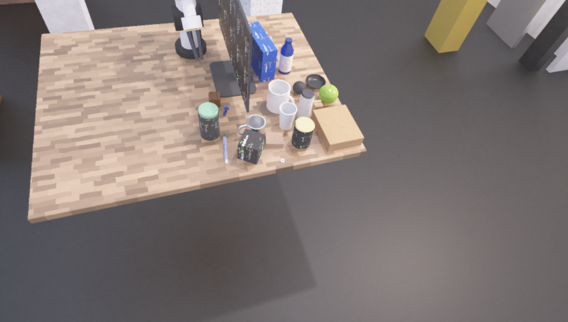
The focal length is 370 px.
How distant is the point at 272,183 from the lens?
2357 mm

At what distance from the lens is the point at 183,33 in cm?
155.7

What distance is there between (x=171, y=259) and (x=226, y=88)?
1.032 metres

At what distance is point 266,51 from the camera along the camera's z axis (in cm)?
147.0

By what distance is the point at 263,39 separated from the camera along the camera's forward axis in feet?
4.958

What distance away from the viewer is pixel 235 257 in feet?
6.709

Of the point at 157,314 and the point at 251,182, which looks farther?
the point at 251,182

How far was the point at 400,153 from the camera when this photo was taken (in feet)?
8.605

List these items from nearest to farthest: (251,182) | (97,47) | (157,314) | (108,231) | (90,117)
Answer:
(90,117) → (97,47) → (157,314) → (108,231) → (251,182)

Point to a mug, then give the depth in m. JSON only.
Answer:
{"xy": [254, 123], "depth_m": 1.415}

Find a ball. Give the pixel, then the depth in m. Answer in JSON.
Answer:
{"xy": [299, 87], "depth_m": 1.532}

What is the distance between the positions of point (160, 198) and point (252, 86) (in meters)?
1.042

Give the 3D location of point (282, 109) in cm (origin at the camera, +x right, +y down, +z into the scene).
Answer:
(-0.6, -20.0, 141.3)

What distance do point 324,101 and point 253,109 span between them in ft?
0.977

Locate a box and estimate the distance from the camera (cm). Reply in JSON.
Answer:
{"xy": [262, 54], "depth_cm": 147.1}

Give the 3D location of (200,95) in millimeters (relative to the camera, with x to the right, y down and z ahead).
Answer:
(-343, -269, 1509)

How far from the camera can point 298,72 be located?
1.658 metres

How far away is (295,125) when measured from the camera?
1.326m

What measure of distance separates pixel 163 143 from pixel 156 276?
92.6 centimetres

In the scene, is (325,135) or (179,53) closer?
(325,135)

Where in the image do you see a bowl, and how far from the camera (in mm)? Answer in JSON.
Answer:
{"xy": [315, 81], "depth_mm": 1631}
